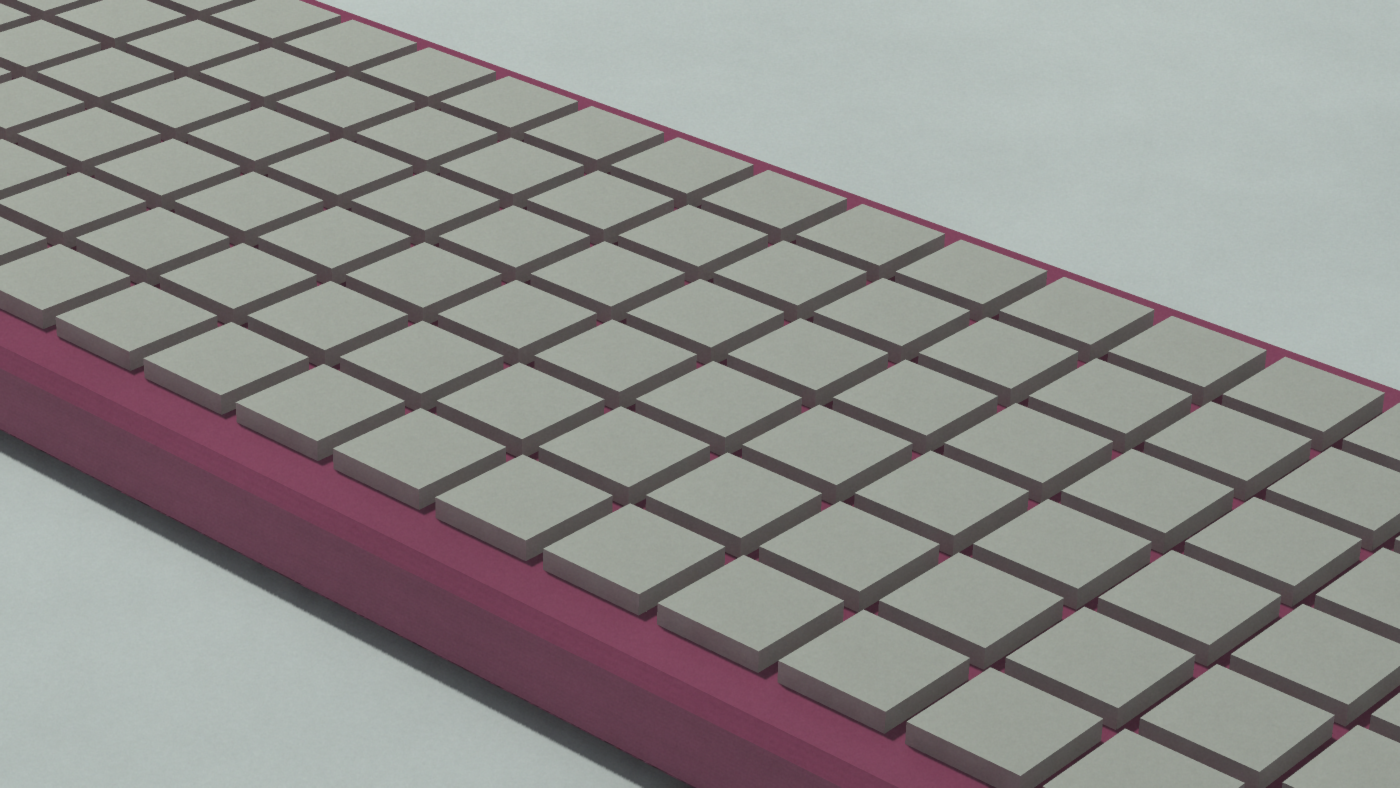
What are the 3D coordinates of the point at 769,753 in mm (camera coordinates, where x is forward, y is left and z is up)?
(367, -8, -41)

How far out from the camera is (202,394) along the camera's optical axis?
43.4 cm

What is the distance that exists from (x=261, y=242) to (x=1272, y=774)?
18.7cm

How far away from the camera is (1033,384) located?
444 mm

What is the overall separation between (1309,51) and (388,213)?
20.5 centimetres

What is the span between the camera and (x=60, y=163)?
505 mm

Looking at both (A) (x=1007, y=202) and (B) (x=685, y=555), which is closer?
(B) (x=685, y=555)

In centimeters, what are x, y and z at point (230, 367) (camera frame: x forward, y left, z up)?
(43.9, 6.4, 0.4)

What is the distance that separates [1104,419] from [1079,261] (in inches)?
3.54

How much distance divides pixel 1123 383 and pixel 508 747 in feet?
0.352

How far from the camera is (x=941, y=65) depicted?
59.4cm

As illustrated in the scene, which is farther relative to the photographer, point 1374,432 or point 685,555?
point 1374,432

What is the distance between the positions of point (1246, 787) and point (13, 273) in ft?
0.662

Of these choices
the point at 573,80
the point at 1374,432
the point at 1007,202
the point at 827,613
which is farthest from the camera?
the point at 573,80

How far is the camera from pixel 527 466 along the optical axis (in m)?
0.416

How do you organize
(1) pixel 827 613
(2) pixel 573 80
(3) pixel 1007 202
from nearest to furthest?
(1) pixel 827 613 → (3) pixel 1007 202 → (2) pixel 573 80

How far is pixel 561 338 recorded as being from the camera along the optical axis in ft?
1.486

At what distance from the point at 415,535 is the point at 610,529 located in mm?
25

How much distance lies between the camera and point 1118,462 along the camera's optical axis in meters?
0.421

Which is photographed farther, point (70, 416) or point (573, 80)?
point (573, 80)

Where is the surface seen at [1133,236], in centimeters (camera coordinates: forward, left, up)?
(52.7, -7.1, 2.6)

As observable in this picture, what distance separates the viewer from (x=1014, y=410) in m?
0.434

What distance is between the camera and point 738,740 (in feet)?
1.214
